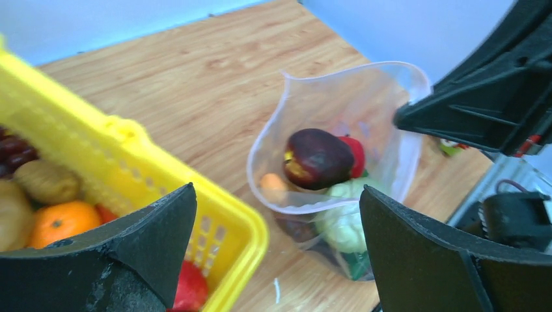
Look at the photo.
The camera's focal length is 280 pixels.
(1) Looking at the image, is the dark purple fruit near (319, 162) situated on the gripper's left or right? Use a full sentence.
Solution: With the gripper as reference, the dark purple fruit near (319, 162) sits to the right.
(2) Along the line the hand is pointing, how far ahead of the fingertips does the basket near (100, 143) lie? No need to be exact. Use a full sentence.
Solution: In the gripper's forward direction, the gap from the tips to the basket near (100, 143) measures 8 centimetres.
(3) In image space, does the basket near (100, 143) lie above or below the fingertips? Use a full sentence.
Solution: In the image, the basket near (100, 143) is above the fingertips.
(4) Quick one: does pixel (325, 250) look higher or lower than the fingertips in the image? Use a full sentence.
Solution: In the image, pixel (325, 250) appears lower than the fingertips.
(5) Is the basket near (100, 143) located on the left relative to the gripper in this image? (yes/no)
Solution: Yes
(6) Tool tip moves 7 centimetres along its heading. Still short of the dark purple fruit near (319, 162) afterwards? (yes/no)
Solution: Yes
